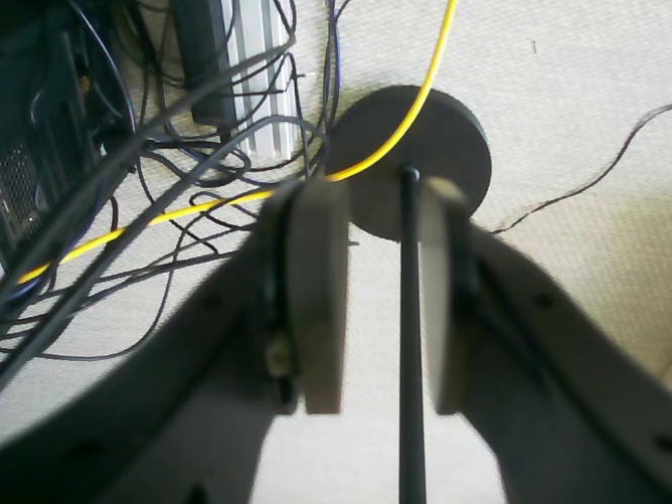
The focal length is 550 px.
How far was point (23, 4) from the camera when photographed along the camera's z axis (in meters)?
0.53

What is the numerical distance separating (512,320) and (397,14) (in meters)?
0.57

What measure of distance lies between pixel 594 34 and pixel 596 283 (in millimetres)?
381

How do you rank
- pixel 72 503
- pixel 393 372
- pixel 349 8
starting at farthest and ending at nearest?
pixel 393 372 > pixel 349 8 > pixel 72 503

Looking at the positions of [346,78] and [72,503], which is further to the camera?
[346,78]

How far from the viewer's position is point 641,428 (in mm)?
56

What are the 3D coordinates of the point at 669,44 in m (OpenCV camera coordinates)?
(0.368, -0.229, 0.576)

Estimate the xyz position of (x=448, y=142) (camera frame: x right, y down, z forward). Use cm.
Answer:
(13.8, -13.4, 66.0)

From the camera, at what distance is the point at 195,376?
0.07 m

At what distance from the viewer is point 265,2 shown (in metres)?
0.58

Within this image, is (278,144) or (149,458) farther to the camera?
(278,144)

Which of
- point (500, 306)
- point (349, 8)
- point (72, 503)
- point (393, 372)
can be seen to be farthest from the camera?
point (393, 372)

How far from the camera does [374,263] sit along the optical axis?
2.685 ft

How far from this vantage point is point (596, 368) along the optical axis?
0.07 meters

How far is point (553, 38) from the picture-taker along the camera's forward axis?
0.58m

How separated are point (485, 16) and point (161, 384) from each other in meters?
0.60

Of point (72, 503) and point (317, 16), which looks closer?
point (72, 503)

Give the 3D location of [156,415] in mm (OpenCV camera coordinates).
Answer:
(-20, 19, 65)

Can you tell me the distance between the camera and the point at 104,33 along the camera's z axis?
599 mm

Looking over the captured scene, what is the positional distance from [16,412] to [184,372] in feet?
4.01

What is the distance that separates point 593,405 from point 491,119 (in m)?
0.64

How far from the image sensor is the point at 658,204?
27.79 inches

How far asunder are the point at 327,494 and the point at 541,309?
4.361ft
